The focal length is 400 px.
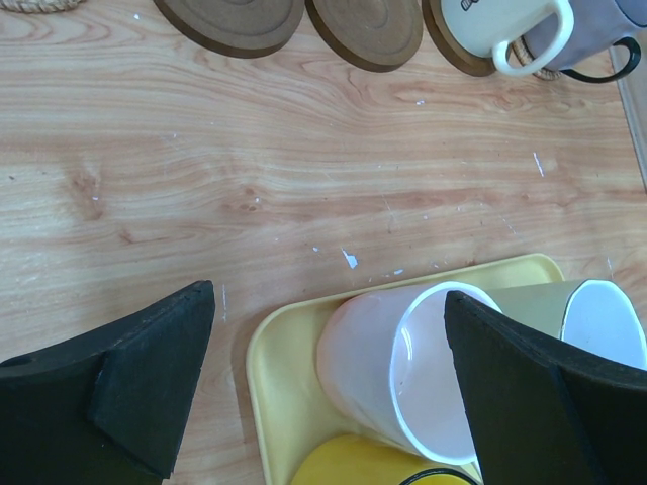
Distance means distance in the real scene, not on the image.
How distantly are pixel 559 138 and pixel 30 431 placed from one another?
49.8 centimetres

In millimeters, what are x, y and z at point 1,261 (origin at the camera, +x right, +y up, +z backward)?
(-161, -7, -191)

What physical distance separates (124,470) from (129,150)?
0.189 metres

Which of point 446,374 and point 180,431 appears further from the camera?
point 446,374

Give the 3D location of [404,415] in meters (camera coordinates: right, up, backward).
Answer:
(0.046, -0.104, -0.241)

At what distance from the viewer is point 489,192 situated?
0.363 meters

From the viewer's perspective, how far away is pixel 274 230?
260 millimetres

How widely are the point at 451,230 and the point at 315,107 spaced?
150 millimetres

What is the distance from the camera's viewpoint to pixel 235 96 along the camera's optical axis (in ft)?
0.865

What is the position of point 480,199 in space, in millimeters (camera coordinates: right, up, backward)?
(137, 42, -356)

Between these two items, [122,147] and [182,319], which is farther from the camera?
[122,147]

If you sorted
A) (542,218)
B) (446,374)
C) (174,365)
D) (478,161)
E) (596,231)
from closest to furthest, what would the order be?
1. (174,365)
2. (446,374)
3. (478,161)
4. (542,218)
5. (596,231)

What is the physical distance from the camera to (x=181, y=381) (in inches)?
4.67

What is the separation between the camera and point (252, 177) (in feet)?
0.851

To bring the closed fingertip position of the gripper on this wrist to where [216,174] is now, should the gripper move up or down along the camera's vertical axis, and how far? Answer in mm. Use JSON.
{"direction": "up", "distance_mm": 64}

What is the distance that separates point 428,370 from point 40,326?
224 mm

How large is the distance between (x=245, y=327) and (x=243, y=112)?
0.464 feet

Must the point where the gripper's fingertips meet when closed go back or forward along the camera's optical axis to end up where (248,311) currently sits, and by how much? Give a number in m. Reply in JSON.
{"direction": "forward", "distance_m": 0.094}

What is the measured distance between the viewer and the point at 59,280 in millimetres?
201

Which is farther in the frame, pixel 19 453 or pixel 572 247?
pixel 572 247

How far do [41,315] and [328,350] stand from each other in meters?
0.151

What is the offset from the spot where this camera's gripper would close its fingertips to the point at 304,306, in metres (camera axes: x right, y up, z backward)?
(-0.015, -0.020, -0.100)

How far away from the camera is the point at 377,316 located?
0.666 ft

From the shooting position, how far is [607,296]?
232mm

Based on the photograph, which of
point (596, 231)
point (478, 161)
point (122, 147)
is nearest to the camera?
point (122, 147)

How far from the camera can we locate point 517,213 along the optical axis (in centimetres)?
37.6

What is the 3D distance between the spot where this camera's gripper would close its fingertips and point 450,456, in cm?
10.5
